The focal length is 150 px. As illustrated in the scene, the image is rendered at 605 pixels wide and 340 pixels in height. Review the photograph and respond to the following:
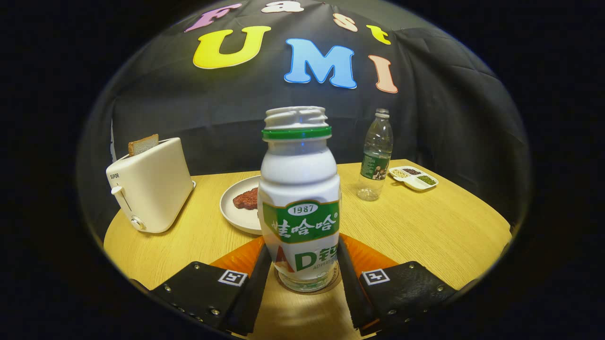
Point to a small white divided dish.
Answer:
(414, 178)

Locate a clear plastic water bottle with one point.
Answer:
(375, 155)

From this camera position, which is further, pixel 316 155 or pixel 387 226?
pixel 387 226

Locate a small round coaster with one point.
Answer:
(310,292)

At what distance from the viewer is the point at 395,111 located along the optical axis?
66.3 centimetres

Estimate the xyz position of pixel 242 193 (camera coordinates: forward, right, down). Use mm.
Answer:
(311, -141, 55)

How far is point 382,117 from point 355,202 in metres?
0.206

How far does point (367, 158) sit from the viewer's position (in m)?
0.292

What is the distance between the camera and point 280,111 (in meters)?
0.076

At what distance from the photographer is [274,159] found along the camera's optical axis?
82 millimetres

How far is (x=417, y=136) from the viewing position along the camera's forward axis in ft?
2.558

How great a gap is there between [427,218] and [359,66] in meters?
0.737

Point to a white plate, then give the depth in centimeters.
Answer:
(234, 212), 26.1 centimeters

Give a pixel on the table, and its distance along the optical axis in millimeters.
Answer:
[426,226], 205 millimeters

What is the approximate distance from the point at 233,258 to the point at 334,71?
0.718 meters

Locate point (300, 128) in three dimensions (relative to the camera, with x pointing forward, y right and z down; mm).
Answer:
(76, -3, -26)

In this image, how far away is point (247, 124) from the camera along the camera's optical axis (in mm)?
497

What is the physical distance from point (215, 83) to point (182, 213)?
0.498m

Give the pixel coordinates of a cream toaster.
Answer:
[151, 187]

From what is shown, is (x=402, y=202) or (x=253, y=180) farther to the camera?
(x=253, y=180)

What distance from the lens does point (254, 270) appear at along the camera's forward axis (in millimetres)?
74

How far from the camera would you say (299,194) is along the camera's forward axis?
79 millimetres
